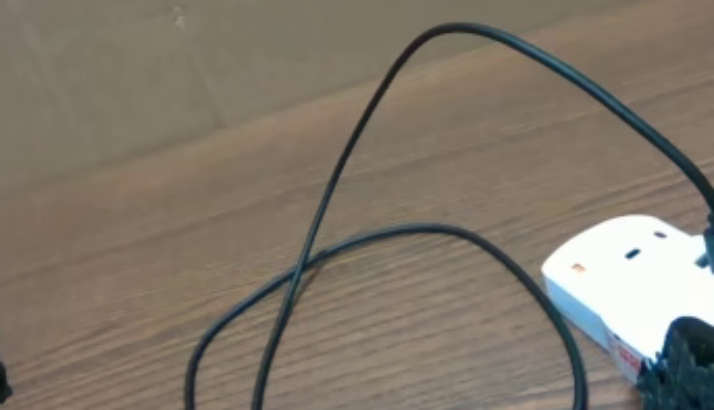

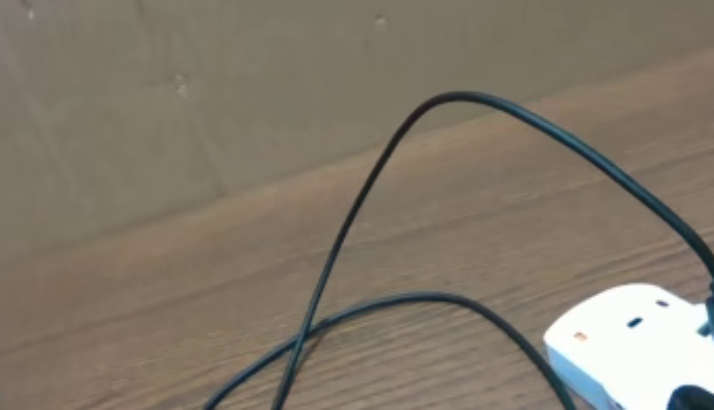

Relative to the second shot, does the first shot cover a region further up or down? Down.
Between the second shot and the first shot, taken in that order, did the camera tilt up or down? Down.
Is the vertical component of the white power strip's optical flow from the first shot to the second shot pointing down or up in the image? Down.
